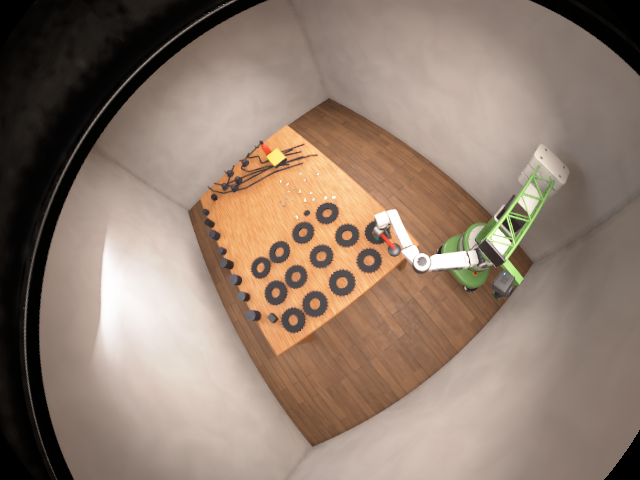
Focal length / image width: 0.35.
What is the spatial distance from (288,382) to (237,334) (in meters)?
0.83

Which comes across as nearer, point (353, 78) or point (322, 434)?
point (322, 434)

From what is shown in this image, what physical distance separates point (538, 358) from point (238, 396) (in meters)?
2.25

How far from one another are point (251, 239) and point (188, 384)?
4.373 feet

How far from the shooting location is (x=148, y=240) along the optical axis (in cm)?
197.5

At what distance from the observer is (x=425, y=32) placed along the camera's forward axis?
107.8 centimetres

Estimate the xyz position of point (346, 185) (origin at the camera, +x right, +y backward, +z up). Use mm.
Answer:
(215, -1778, 443)

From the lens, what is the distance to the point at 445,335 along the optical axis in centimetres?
178.6

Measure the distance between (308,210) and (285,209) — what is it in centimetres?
21.5

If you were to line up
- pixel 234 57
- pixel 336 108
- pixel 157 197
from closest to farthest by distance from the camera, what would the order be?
1. pixel 234 57
2. pixel 157 197
3. pixel 336 108

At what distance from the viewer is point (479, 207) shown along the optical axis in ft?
6.82

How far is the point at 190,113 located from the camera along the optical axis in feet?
7.47

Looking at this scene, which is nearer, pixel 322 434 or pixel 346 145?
pixel 322 434

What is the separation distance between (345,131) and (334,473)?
379.1 cm

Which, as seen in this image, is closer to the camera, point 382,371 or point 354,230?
point 354,230

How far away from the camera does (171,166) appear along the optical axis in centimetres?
264.3

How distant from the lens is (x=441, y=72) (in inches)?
51.58

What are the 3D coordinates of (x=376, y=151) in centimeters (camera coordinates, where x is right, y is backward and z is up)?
(73.6, -270.3, 115.2)

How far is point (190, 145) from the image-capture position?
2.62 metres

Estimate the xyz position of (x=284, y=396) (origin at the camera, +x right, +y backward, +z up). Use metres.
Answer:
(-0.383, -1.993, -1.689)

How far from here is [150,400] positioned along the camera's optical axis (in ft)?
2.86

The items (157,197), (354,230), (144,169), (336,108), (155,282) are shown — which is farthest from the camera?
(336,108)

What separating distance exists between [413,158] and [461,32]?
173.7 centimetres
